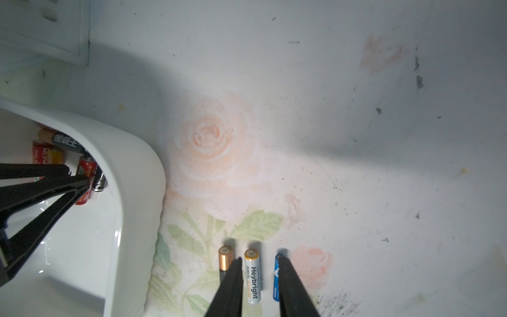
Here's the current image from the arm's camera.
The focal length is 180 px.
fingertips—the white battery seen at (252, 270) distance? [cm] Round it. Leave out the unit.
9
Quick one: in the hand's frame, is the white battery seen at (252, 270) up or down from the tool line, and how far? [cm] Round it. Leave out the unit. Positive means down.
7
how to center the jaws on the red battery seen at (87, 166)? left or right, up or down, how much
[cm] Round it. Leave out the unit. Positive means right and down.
(-15, -1)
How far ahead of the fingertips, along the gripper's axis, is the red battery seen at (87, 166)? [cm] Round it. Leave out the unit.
8
